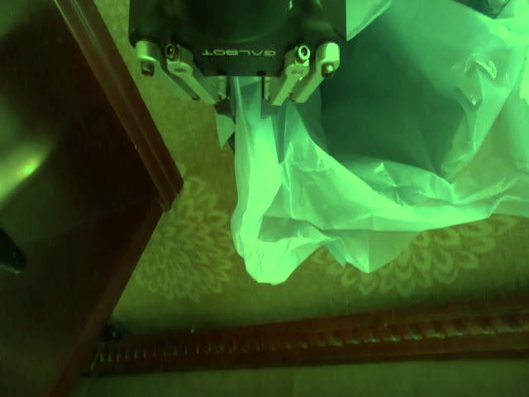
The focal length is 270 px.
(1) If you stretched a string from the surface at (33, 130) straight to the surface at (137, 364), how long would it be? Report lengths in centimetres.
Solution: 65.6 centimetres
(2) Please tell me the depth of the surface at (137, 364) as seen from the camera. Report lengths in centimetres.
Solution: 83.6 centimetres
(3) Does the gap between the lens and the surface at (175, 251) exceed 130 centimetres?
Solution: no
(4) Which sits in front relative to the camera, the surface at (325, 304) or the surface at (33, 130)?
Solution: the surface at (33, 130)
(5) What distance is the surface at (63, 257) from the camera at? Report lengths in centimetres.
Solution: 39.1 centimetres
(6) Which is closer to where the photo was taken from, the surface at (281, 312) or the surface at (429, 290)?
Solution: the surface at (429, 290)
